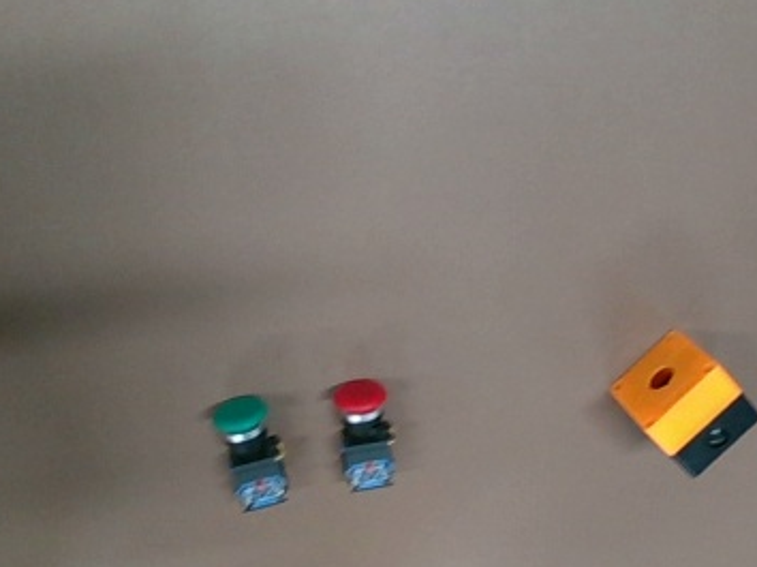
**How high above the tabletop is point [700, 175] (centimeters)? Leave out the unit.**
0.0

